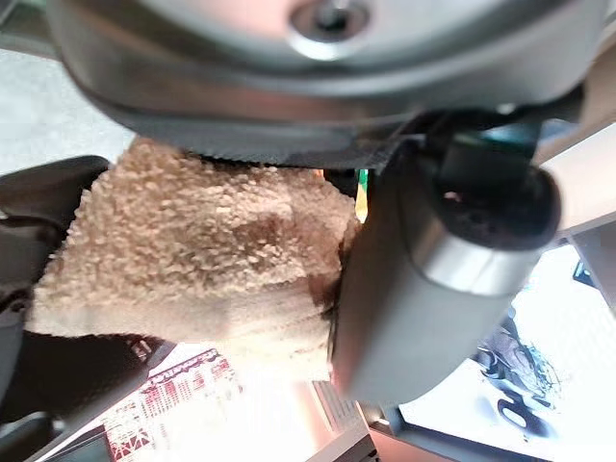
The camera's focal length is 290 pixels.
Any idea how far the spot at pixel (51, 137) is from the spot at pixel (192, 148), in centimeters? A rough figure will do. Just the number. 88
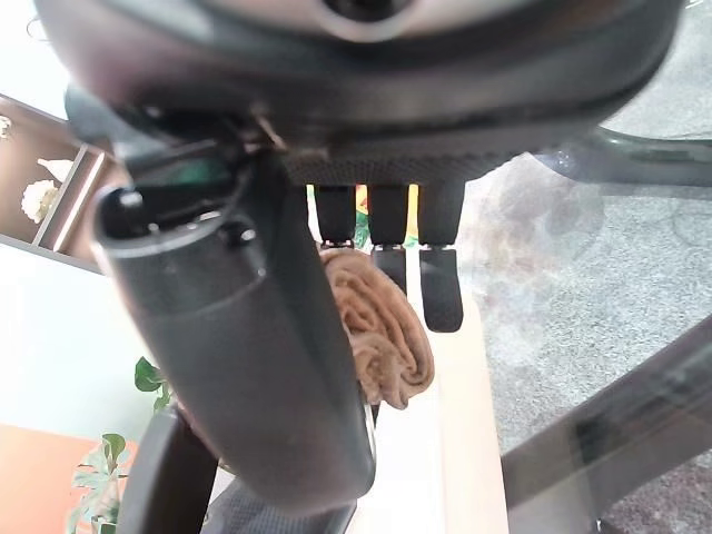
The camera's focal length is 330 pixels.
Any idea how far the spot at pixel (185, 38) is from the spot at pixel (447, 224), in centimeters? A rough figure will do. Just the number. 11
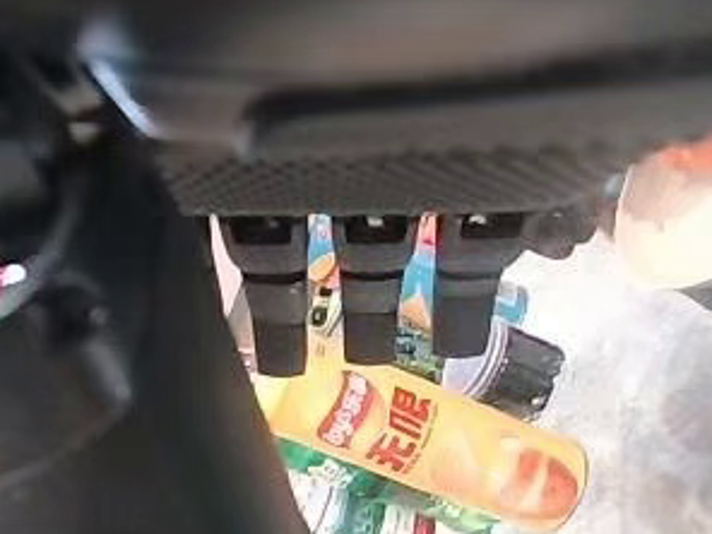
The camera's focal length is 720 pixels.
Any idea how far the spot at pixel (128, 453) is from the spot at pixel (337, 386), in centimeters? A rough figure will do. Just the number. 36
